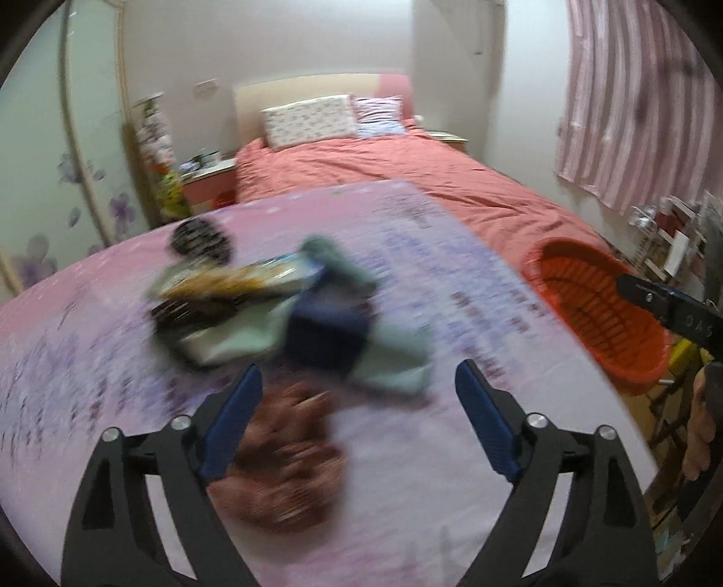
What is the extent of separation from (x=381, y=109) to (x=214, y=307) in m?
2.259

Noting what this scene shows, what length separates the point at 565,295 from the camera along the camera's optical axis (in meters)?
0.403

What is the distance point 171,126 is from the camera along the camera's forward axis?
1.451 meters

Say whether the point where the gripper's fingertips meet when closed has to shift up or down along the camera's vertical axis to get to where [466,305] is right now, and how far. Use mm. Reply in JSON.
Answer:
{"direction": "up", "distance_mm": 26}

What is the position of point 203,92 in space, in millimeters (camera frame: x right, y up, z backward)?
(-1167, 1512, -1402)

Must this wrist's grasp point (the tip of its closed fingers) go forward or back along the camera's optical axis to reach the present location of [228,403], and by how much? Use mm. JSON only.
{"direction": "back", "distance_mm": 51}

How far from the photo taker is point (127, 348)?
20.3 cm

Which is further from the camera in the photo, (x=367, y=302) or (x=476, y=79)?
(x=476, y=79)

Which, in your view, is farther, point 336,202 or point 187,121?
point 187,121

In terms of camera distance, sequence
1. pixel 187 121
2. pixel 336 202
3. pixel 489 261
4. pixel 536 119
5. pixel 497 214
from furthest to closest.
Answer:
pixel 536 119 → pixel 187 121 → pixel 497 214 → pixel 336 202 → pixel 489 261

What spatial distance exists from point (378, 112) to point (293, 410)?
2.296 metres

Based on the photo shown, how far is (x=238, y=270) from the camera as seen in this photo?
8.48 inches

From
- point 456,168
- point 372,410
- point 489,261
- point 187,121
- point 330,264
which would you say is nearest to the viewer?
point 372,410

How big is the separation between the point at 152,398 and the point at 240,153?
188.8cm

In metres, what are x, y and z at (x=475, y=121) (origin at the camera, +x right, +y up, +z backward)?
(1.241, 1.882, -2.388)

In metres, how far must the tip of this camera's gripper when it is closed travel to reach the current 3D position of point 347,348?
0.053

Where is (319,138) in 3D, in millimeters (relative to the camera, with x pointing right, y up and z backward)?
(-290, 1106, -1731)

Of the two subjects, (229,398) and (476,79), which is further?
(476,79)

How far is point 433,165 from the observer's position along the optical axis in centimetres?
137.3

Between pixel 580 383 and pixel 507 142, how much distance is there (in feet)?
10.204

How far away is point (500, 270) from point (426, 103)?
8.527ft

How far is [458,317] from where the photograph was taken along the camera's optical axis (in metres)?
0.233

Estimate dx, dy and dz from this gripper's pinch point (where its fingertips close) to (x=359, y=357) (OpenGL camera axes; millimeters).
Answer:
(0, -7, -54)

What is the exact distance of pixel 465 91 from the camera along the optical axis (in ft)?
6.957

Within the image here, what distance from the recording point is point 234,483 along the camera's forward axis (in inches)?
4.30

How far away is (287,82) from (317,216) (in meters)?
1.966

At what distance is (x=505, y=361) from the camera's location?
19.7 cm
